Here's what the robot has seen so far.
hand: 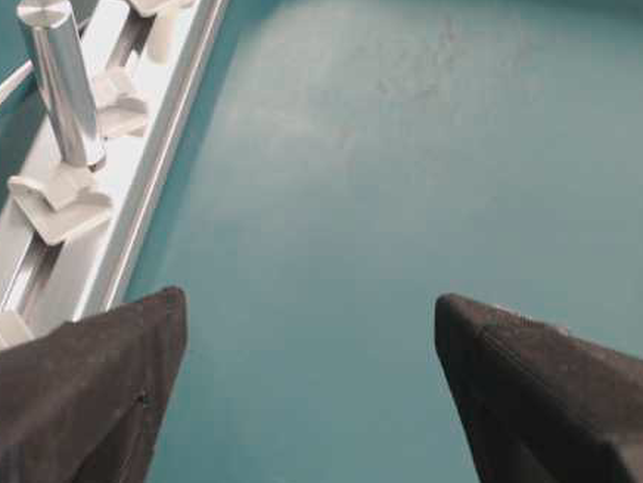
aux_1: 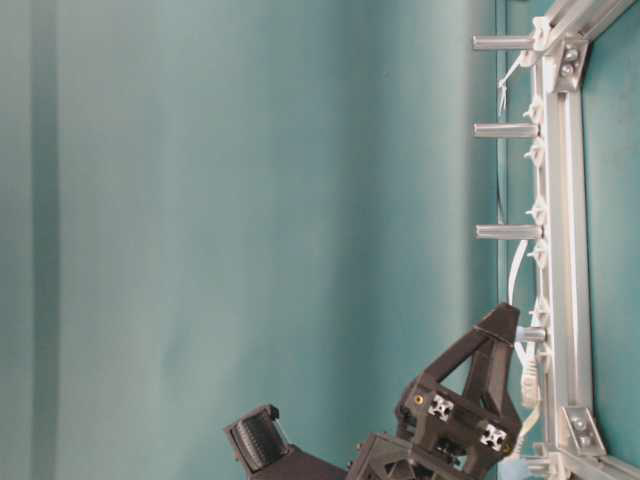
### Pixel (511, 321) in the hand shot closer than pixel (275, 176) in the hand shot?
yes

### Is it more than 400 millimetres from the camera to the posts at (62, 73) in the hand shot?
no

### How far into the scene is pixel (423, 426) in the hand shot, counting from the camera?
243 millimetres

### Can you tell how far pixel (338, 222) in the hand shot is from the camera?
275 millimetres

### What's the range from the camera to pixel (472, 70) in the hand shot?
309 millimetres

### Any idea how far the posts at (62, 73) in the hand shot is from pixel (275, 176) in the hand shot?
85 millimetres

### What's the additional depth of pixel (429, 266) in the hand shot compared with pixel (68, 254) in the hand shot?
40 millimetres

